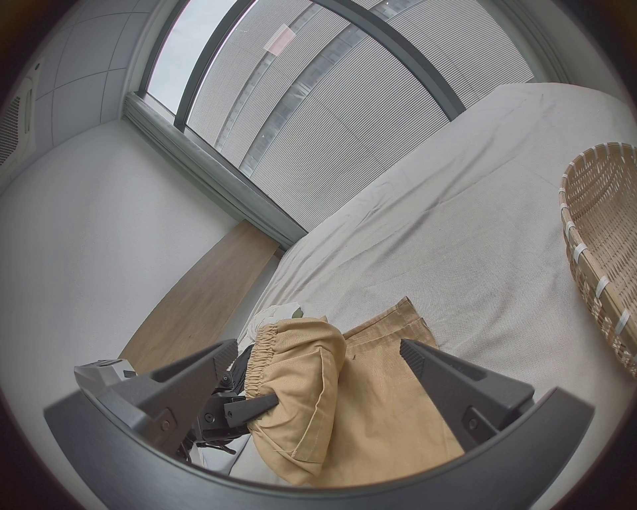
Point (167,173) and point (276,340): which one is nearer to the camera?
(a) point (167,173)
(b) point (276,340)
b
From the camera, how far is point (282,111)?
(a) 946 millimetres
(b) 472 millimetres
a
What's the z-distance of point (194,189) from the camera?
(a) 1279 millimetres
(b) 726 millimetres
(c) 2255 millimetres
a
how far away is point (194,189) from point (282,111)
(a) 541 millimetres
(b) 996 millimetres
b
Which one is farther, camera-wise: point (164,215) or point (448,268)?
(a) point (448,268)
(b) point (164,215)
b
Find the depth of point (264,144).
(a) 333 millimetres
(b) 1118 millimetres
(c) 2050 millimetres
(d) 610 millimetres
b
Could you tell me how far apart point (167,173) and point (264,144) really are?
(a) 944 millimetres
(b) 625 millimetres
a
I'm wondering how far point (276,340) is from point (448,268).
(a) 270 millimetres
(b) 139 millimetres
a
